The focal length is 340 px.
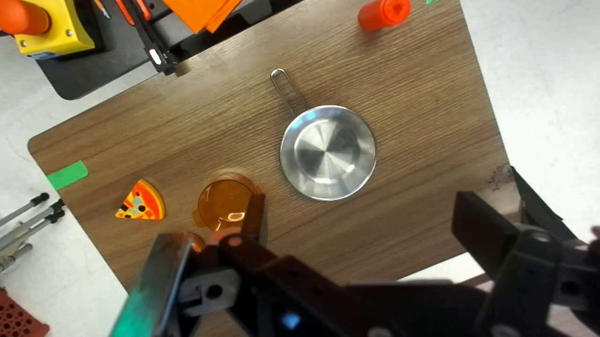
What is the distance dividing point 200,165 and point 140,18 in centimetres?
20.4

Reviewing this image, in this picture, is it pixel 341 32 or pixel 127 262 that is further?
pixel 127 262

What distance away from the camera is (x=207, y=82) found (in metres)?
0.471

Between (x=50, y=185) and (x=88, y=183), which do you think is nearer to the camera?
(x=88, y=183)

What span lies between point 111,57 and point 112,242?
0.908 feet

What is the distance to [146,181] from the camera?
0.503 metres

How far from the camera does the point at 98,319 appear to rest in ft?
4.530

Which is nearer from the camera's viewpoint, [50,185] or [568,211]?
[50,185]

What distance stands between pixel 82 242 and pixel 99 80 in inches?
41.82

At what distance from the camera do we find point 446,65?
18.67 inches

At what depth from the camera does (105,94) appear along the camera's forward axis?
1120 mm

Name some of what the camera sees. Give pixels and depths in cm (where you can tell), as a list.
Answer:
- red squeeze bottle (382, 13): 37.3 cm
- amber see-through pot (222, 199)
- steel pan (328, 151): 50.0 cm
- toy pizza slice (143, 201): 49.9 cm

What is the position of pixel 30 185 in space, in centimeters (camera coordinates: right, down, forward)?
(-95.1, 6.0, 121.8)

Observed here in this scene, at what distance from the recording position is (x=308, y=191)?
0.503 meters

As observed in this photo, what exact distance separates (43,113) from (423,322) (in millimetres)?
1407

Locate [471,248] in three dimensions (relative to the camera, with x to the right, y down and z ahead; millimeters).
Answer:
(73, 34, 145)

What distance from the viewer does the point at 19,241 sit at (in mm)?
1088

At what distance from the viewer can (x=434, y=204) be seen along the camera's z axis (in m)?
0.532
